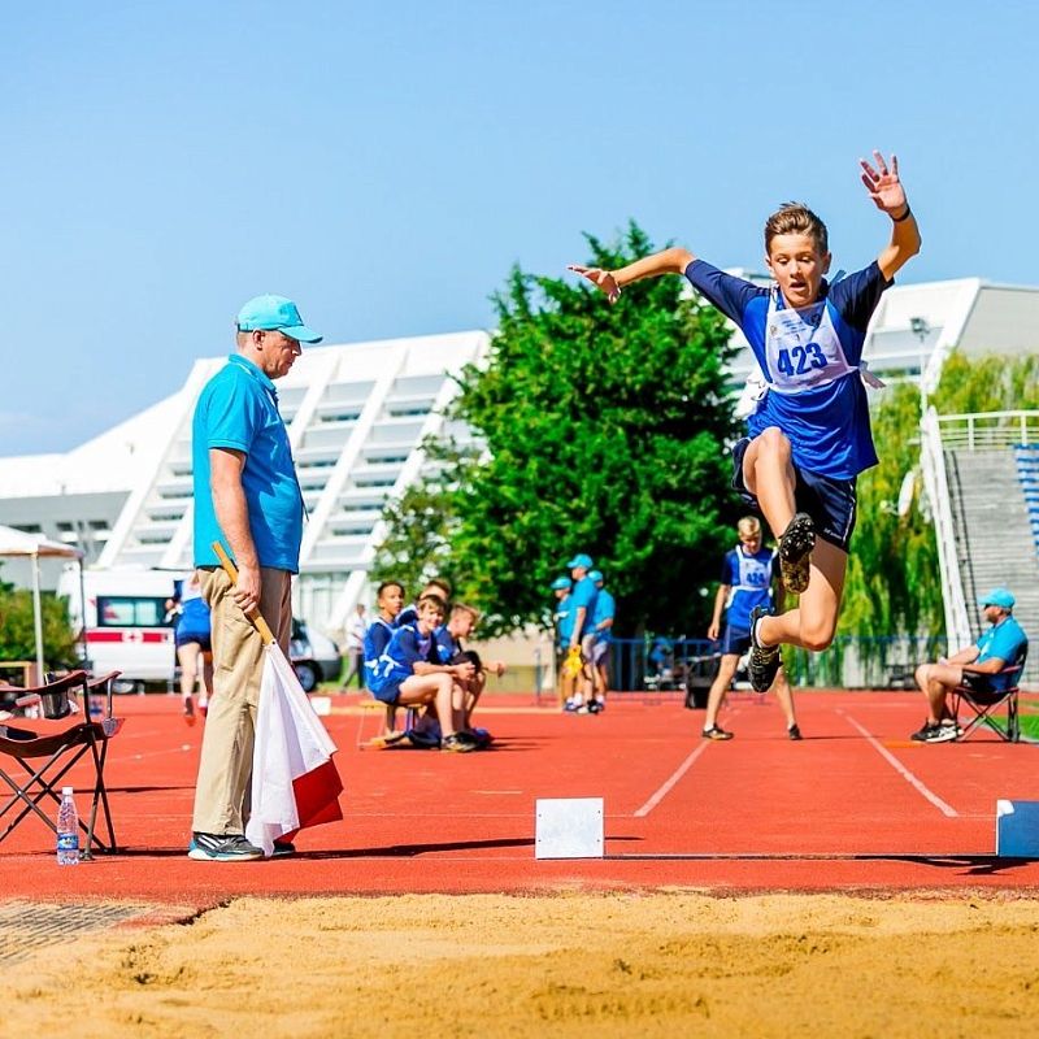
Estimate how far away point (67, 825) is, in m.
8.078
